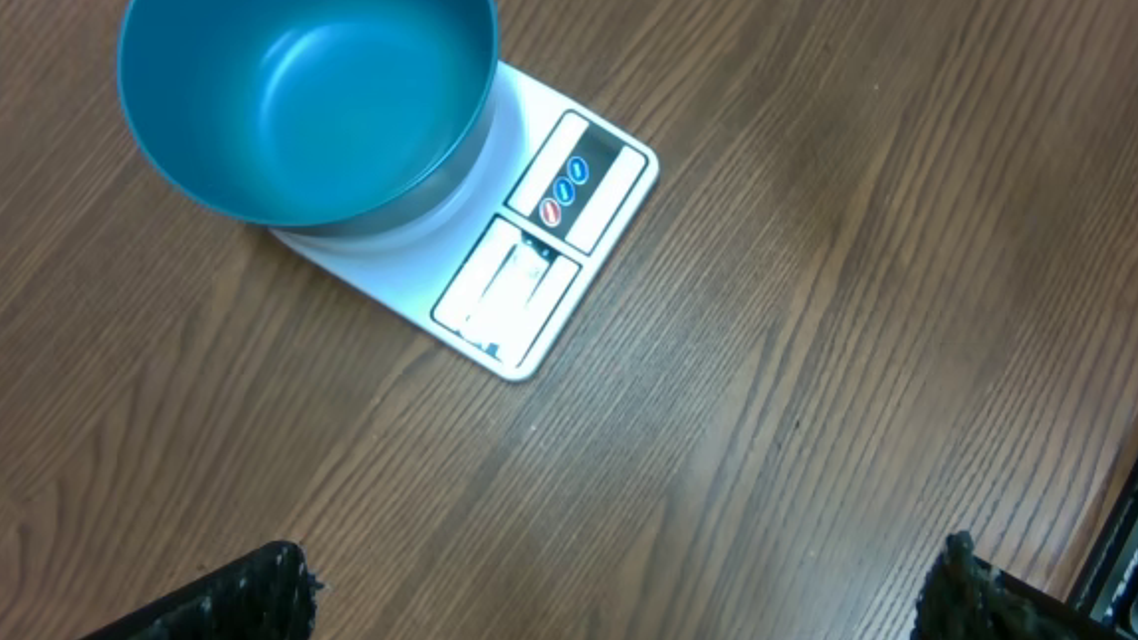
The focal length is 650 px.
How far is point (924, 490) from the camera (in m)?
0.343
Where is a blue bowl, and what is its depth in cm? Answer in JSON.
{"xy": [304, 96], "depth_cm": 34.0}
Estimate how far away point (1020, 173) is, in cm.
37.6
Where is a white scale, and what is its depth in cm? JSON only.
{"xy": [480, 270], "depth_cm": 34.4}
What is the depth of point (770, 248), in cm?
36.8
